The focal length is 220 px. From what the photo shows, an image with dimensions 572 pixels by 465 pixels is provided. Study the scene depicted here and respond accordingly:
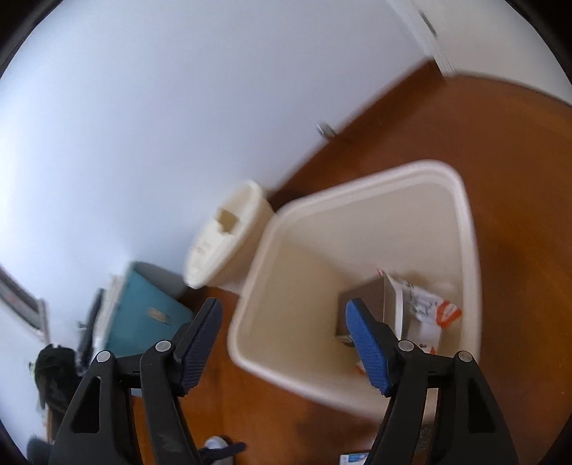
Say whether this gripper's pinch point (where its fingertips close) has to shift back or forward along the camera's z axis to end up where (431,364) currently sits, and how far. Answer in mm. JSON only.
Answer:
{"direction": "back", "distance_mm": 70}

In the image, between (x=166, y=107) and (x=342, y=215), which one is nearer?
(x=342, y=215)

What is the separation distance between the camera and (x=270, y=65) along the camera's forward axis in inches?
21.36

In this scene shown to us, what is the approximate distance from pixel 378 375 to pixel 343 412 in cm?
33.2

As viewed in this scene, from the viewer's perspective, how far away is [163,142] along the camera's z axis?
1.982 ft

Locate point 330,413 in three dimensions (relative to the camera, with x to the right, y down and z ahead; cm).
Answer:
(8.5, 29.9, 30.0)

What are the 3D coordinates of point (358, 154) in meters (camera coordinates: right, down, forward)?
(0.253, -0.304, 0.661)

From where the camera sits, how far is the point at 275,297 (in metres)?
0.256

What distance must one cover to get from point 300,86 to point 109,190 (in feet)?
2.581

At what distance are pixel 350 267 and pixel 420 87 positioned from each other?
878 millimetres

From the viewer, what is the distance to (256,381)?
1.513ft

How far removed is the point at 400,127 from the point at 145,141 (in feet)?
2.805

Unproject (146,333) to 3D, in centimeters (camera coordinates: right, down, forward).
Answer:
(-49.9, 32.0, 64.4)

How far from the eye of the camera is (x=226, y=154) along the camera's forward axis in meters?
0.685

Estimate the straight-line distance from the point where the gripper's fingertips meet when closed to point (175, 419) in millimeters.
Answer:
91

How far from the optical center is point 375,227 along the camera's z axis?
0.229 metres

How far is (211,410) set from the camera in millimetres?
496

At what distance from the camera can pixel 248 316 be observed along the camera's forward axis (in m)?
0.229

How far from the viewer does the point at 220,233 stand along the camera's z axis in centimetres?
58.6

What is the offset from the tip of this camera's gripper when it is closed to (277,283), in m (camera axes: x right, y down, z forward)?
(-0.007, 0.010, 0.132)

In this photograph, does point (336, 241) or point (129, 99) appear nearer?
point (336, 241)

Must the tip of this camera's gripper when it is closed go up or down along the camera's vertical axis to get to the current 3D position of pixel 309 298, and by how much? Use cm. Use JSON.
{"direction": "down", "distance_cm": 3.4}

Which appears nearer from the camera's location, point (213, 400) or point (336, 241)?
point (336, 241)

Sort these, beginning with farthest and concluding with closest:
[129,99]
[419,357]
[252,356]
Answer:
[129,99], [252,356], [419,357]

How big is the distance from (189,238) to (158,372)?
2.689 feet

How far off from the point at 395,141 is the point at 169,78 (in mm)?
750

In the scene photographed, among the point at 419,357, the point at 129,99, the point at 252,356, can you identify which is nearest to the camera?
the point at 419,357
